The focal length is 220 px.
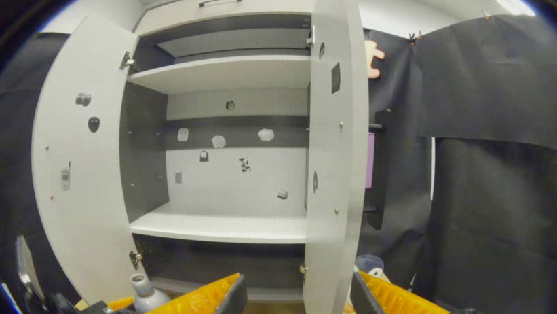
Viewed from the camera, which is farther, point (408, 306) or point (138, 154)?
point (138, 154)

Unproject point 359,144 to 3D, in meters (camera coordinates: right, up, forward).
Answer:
(0.070, 0.014, 0.181)

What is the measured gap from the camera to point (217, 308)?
0.088 metres

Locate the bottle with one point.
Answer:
(145, 292)

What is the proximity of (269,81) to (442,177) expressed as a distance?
86.7cm

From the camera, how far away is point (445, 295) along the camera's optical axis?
59.7 centimetres

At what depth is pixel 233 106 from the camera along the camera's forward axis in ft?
2.377

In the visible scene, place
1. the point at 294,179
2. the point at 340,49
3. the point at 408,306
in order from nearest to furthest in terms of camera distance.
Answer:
the point at 408,306, the point at 340,49, the point at 294,179

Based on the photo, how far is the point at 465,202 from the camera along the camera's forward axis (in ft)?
2.116

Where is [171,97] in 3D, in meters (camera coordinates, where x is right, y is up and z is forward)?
(-0.387, 0.260, 0.703)

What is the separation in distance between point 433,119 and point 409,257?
87.3cm

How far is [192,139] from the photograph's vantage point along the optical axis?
72.7 centimetres

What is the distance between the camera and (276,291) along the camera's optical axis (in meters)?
0.514

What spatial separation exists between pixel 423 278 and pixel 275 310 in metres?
0.858

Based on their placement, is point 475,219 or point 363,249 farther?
point 363,249

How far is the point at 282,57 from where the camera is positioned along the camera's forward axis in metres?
0.452

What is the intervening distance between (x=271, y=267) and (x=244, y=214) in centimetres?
23.3

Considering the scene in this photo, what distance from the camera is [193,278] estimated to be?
555mm
